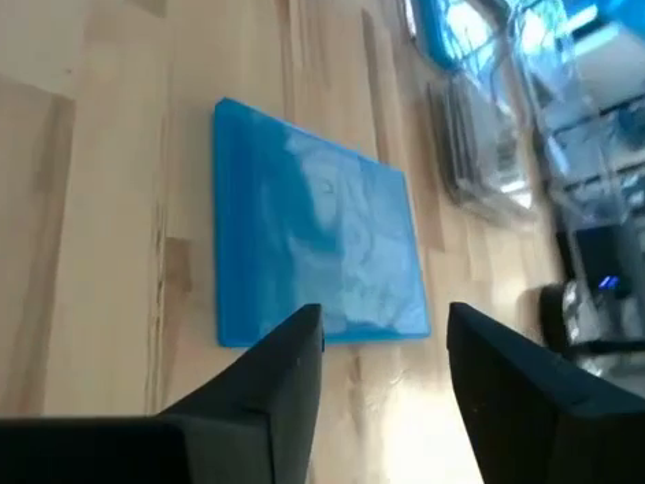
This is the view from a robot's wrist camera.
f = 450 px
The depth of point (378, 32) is 43.4 cm.
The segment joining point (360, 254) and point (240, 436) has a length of 26.2 cm.
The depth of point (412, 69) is 46.7 cm.
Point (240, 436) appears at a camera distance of 4.8 cm.
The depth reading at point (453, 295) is 39.6 cm.
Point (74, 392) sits 16.9 cm from the camera.
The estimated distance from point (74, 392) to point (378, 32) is 40.2 cm.
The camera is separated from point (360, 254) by 30.7 cm.
